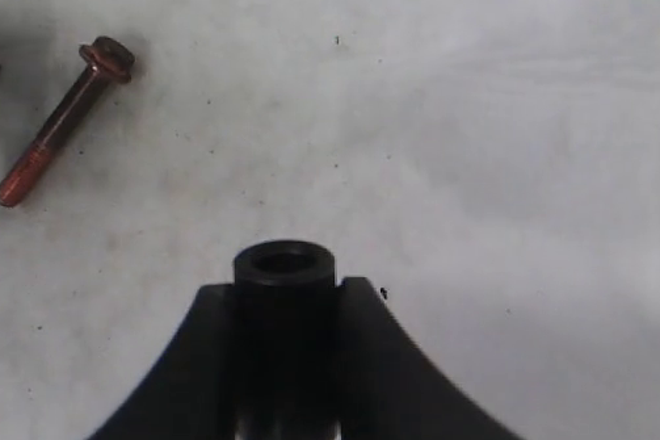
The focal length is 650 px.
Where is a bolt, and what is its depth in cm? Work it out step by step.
Pixel: (109, 59)
Endpoints: (8, 173), (121, 45)
Apparent span = sqrt((121 - 8)**2 + (173 - 45)**2) = 171 px
Physical span ~ 6.0 cm
Depth = focal length * physical span / apparent span = 650 * 6.0 / 171 = 22.8 cm
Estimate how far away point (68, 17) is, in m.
0.219
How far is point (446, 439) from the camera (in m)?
0.072
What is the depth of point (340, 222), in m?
0.201
